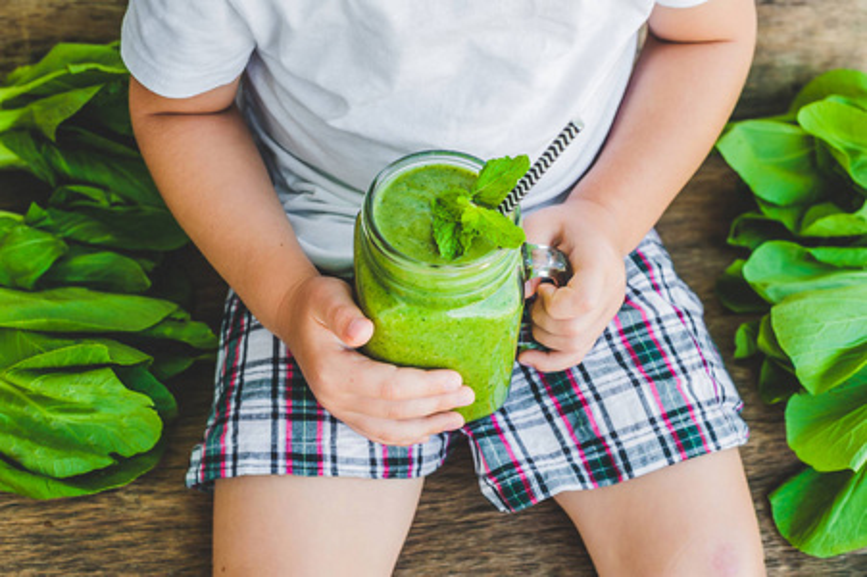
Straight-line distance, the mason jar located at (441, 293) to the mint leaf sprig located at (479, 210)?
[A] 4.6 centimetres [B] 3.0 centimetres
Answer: [A] 4.6 centimetres
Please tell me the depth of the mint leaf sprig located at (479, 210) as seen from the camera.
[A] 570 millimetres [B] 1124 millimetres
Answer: [A] 570 millimetres
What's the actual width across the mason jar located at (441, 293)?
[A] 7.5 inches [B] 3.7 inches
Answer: [B] 3.7 inches
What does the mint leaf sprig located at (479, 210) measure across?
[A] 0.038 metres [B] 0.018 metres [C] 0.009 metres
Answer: [A] 0.038 metres
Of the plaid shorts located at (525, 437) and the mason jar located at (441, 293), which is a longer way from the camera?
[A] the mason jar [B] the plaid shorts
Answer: [B] the plaid shorts
